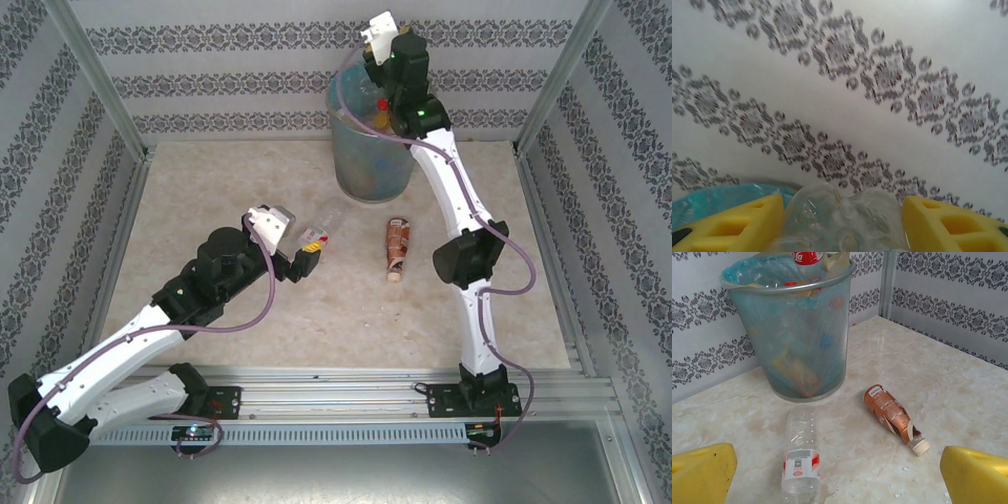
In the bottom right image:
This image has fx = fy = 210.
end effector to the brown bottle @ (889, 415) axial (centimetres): 26.9
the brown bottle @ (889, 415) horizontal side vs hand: right
